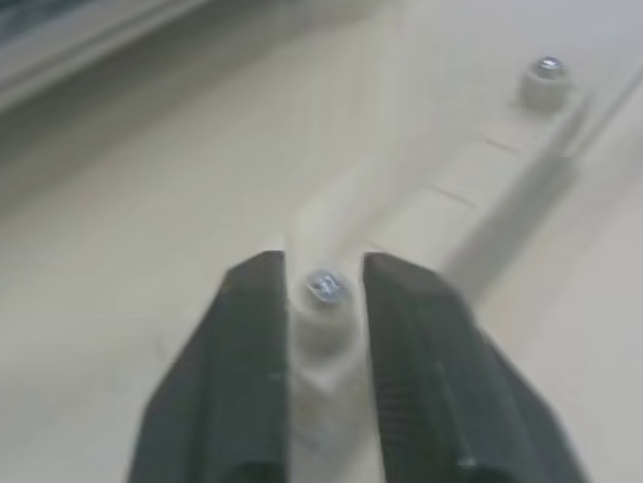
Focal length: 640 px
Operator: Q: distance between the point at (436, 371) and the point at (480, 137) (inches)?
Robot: Looks like 4.5in.
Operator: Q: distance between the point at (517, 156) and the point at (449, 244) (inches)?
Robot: Looks like 1.5in.
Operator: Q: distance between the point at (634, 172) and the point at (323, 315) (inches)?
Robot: Looks like 5.1in.
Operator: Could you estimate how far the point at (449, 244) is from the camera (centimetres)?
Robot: About 14.1cm from the camera.
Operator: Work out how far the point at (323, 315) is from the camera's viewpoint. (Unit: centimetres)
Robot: Looks like 9.5cm.
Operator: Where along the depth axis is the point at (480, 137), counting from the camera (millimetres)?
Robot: About 172mm from the camera.
